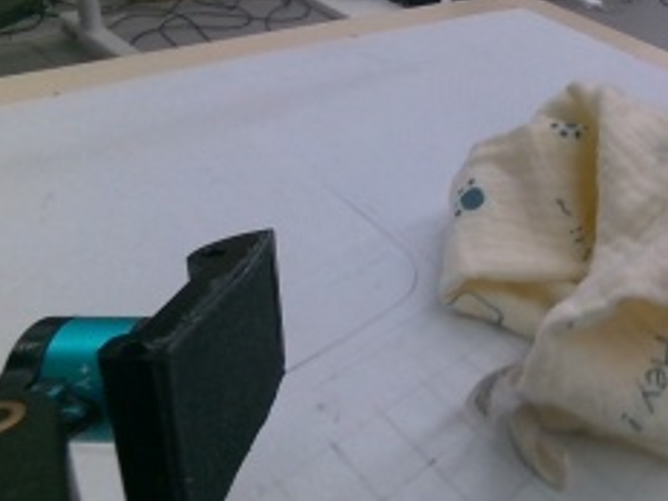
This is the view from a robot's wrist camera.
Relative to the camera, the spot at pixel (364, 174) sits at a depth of 12.3 in.
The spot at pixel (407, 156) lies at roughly 12.9 in from the camera.
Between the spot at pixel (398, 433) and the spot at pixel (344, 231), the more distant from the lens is the spot at pixel (344, 231).
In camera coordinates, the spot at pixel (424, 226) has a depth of 11.1 in.
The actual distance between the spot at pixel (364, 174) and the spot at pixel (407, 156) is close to 1.2 in.
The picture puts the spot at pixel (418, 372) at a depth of 8.5 in.
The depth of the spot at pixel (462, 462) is 7.5 in.
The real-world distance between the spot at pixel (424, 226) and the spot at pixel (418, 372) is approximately 3.4 in.
